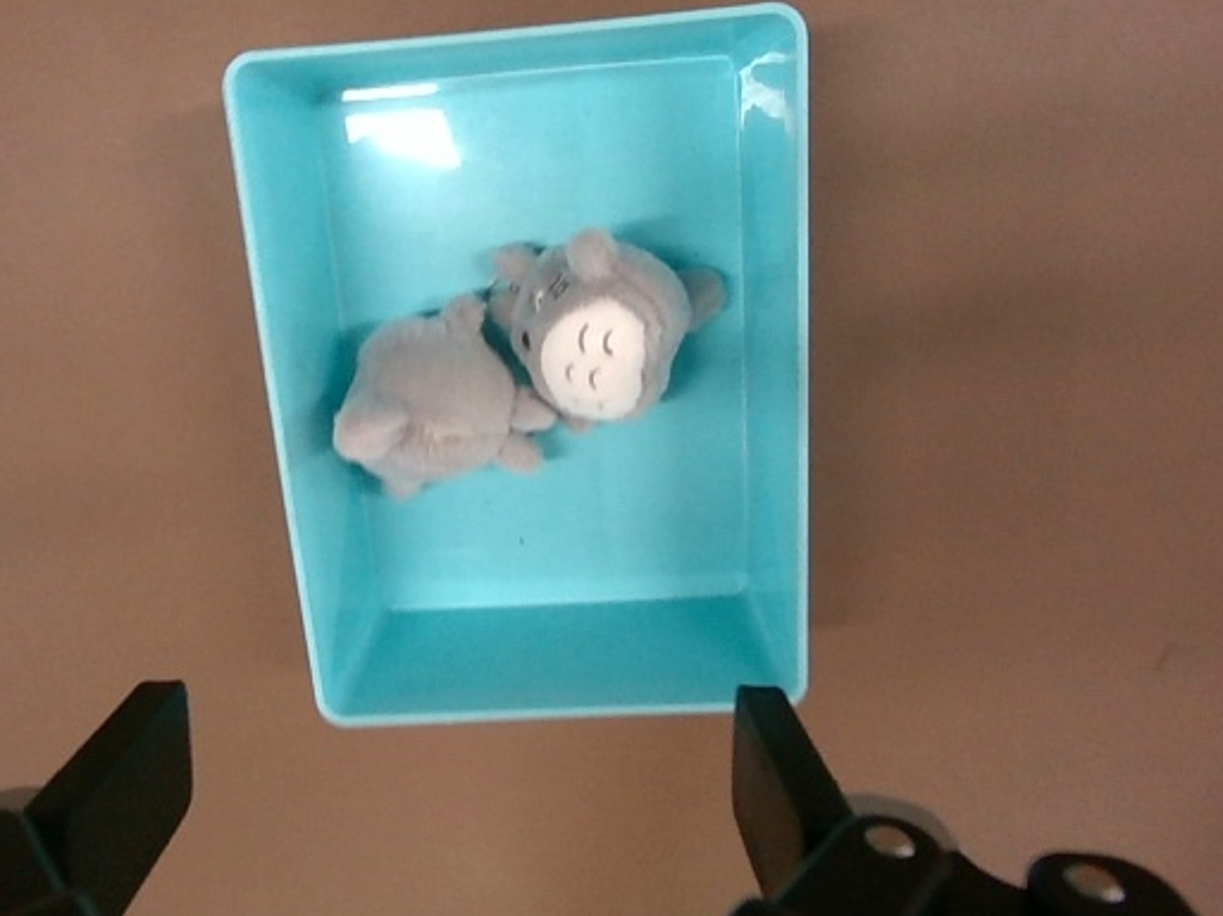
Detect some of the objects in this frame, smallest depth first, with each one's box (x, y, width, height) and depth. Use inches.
- gray plush toy: [491, 229, 234, 200], 16.8 in
- gray plush toy: [334, 296, 221, 203], 17.5 in
- light blue plastic tray: [224, 5, 584, 720], 21.3 in

